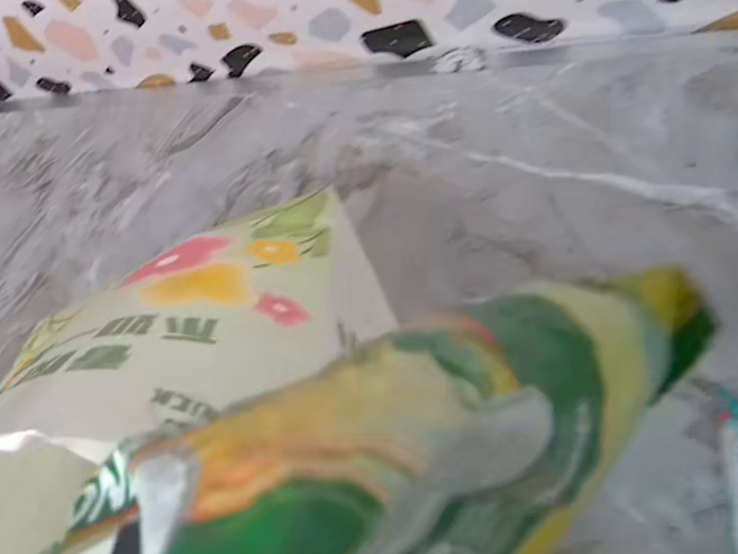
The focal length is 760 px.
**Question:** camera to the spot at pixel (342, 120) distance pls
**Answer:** Approximately 61.8 cm

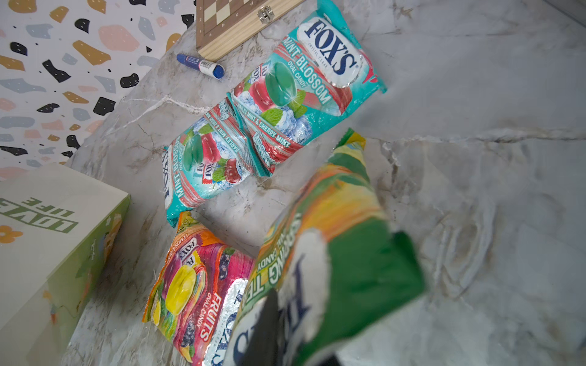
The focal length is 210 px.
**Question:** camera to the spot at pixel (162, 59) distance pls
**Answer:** Approximately 43.1 cm

